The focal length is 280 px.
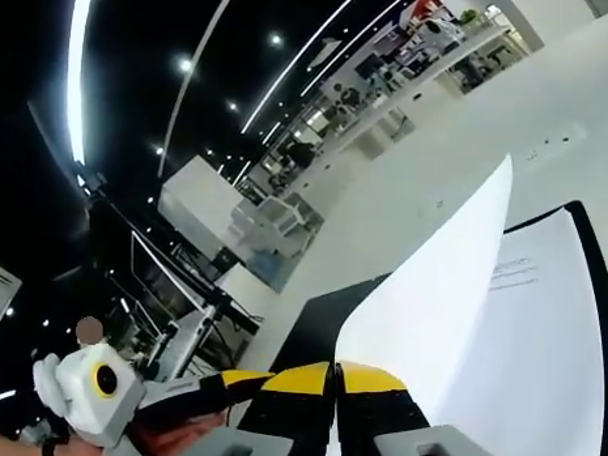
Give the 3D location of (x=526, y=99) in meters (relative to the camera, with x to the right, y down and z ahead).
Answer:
(0.436, -0.272, 0.377)

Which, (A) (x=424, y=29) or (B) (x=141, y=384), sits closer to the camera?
(B) (x=141, y=384)

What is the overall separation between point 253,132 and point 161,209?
233.4cm

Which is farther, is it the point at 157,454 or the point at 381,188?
the point at 381,188

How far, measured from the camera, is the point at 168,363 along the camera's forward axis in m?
0.567

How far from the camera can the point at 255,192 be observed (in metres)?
5.050

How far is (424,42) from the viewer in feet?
10.997

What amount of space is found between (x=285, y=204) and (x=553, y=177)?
3.140m

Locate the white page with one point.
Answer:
(449, 305)

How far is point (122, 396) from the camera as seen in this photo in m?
0.152

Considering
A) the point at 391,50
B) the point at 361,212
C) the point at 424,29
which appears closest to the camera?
the point at 361,212

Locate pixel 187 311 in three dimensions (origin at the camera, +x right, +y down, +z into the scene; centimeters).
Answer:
(-29.7, 20.5, 63.1)

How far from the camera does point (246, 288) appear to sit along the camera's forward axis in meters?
2.039

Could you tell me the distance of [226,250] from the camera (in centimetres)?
442.4

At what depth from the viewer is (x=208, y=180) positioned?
4744 mm

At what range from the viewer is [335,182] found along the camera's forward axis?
268.8 centimetres

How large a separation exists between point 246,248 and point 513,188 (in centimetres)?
432.7

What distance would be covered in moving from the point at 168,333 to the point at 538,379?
150.6 centimetres
